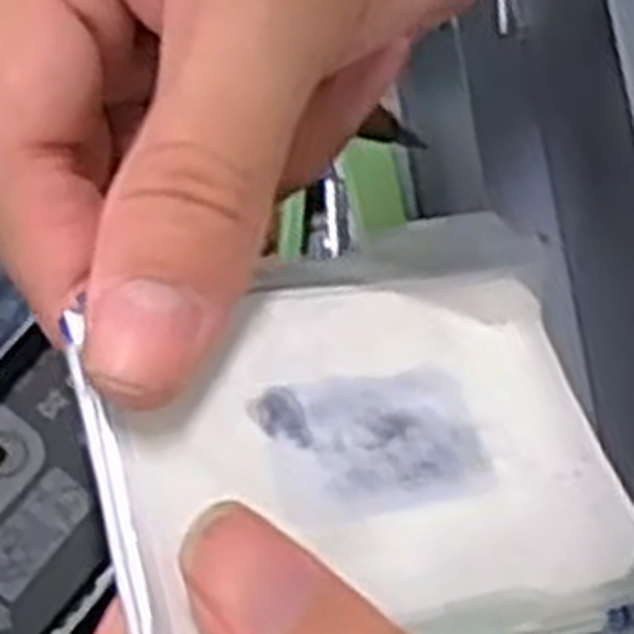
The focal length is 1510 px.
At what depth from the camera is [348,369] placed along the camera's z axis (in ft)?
0.797

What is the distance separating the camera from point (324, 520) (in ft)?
0.757

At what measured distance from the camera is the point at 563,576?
23.7cm

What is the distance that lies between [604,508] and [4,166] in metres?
0.108

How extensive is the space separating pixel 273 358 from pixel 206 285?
0.023m

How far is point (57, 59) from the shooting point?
0.229 metres

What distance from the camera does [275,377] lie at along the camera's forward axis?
0.236 metres

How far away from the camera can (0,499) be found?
380mm

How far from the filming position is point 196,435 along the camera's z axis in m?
0.227

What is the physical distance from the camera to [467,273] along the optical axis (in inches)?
10.10

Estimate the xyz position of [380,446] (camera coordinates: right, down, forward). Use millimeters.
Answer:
(10, 20, 240)

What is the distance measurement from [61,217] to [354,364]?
53 mm

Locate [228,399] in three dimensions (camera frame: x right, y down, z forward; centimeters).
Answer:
(-1.4, 1.3, 23.1)

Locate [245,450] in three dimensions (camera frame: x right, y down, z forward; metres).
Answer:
(-0.011, 0.020, 0.230)

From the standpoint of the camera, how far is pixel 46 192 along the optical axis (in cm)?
23.0
